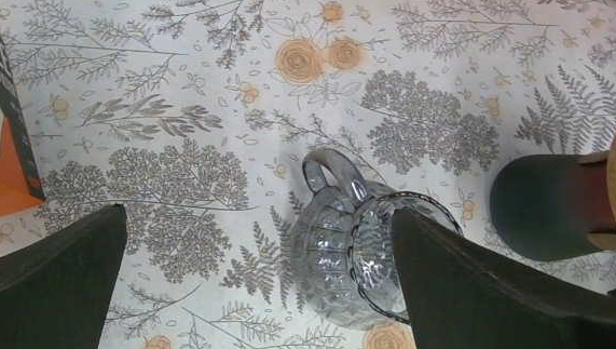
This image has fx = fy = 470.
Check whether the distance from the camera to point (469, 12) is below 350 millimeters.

Nope

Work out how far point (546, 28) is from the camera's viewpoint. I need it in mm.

454 millimeters

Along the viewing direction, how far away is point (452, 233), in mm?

121 millimeters

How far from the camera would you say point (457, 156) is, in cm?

40.9 centimeters

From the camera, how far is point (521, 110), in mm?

432 millimeters

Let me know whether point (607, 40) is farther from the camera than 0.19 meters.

Yep

